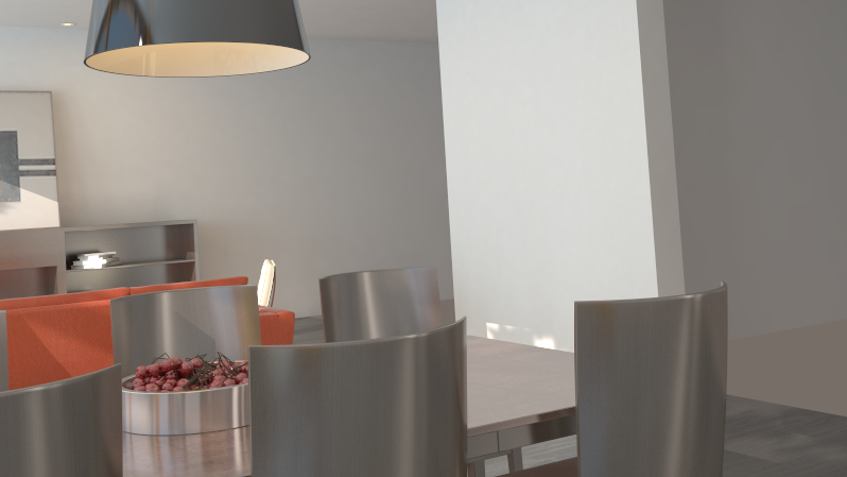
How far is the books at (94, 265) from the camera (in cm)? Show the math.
Edge pixels: (71, 265), (118, 263)
Actual span ~ 44.9 cm
Span in pixels = sqrt((118 - 71)**2 + (265 - 263)**2) = 47 px
Focal length ~ 940 px
Distance from the camera = focal length * actual span / span in pixels = 940 * 44.9 / 47 = 898.0 cm
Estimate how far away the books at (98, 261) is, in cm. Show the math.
Edge pixels: (72, 263), (118, 259)
Actual span ~ 44.3 cm
Span in pixels = sqrt((118 - 72)**2 + (263 - 259)**2) = 46 px
Distance from the camera = focal length * actual span / span in pixels = 940 * 44.3 / 46 = 905.3 cm
